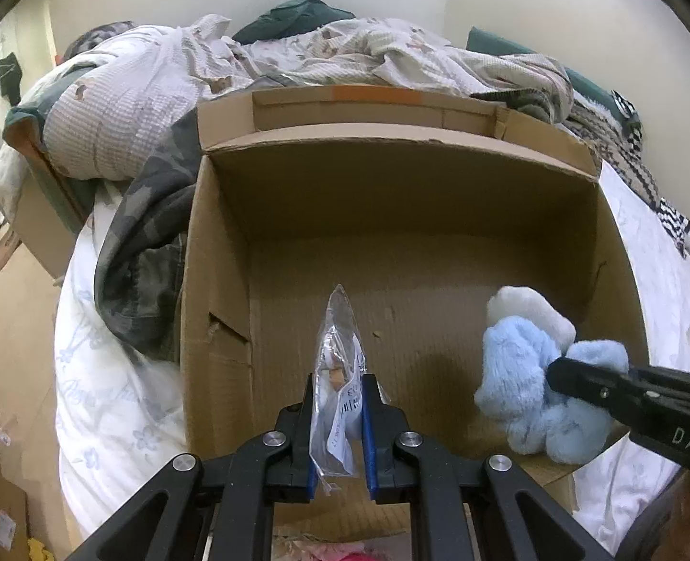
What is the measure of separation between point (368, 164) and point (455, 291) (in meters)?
0.128

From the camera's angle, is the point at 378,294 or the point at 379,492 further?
the point at 378,294

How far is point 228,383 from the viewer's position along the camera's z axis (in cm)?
14.5

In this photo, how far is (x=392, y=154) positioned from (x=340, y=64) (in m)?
0.451

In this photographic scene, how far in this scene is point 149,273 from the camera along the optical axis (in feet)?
0.642

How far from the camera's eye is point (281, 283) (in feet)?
0.729

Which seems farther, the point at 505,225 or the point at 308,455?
the point at 505,225

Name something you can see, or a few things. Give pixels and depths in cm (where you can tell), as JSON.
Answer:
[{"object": "crinkled clear plastic packet", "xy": [340, 362]}, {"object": "open corrugated cardboard box", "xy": [392, 247], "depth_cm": 24.1}]

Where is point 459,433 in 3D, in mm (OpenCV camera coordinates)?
(84, 108, 180)

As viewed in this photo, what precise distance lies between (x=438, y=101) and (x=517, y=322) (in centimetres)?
27.3

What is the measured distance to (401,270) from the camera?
23.4 centimetres

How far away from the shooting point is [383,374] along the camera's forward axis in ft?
0.656

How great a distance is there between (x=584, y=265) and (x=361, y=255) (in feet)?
0.646

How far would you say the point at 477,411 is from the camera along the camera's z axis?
18.9cm

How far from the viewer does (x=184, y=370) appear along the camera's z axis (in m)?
0.098

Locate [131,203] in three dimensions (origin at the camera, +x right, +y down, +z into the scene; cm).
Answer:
(-17.9, -6.9, 19.6)

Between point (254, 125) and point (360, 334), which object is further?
point (254, 125)

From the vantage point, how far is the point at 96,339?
0.201 m
